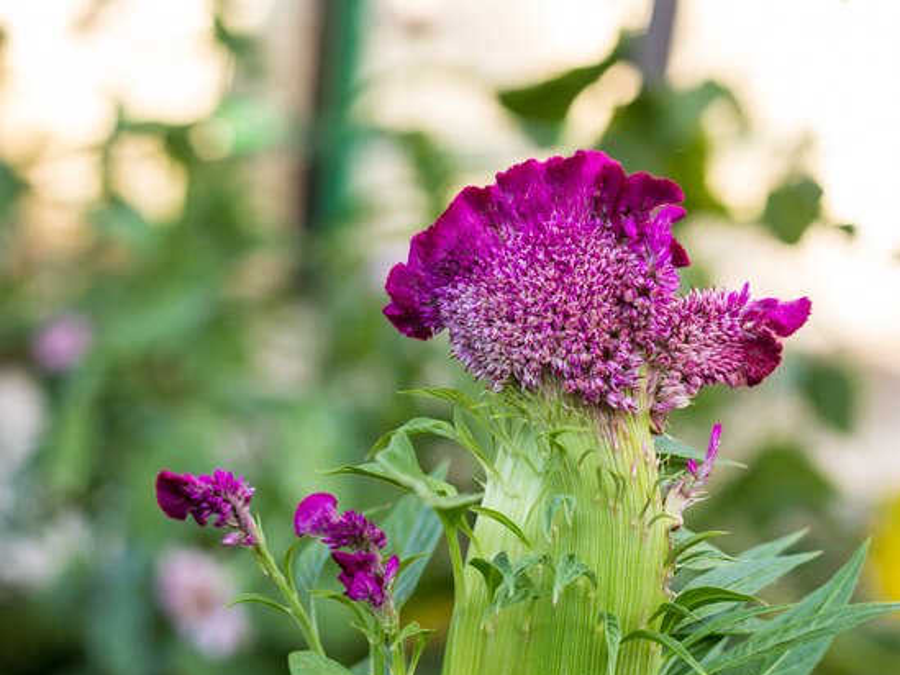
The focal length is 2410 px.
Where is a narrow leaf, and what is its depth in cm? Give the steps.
Position in the image: (259, 602)
Endpoints: (225, 605), (290, 610)
Apparent size = sqrt((290 - 225)^2 + (610 - 605)^2) = 65 px
Physical size ≈ 1.7 cm
Depth = focal length * physical size / apparent size = 2410 * 1.7 / 65 = 63.0 cm
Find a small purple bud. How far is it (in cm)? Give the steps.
Position in the image: (209, 502)
Endpoints: (158, 480), (254, 523)
Apparent size = sqrt((254 - 158)^2 + (523 - 480)^2) = 105 px
Physical size ≈ 2.7 cm
Depth = focal length * physical size / apparent size = 2410 * 2.7 / 105 = 62.0 cm
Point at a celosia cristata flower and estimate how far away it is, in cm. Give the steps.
Position in the image: (581, 292)
Endpoints: (410, 246), (777, 344)
Apparent size = sqrt((777 - 410)^2 + (344 - 246)^2) = 380 px
Physical size ≈ 9.7 cm
Depth = focal length * physical size / apparent size = 2410 * 9.7 / 380 = 61.5 cm
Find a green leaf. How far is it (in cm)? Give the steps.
Position in the image: (409, 475)
Endpoints: (328, 471), (472, 502)
Apparent size = sqrt((472 - 328)^2 + (502 - 471)^2) = 147 px
Physical size ≈ 3.6 cm
Depth = focal length * physical size / apparent size = 2410 * 3.6 / 147 = 59.0 cm
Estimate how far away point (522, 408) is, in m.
0.63
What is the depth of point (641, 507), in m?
0.62
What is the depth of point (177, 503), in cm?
62.1
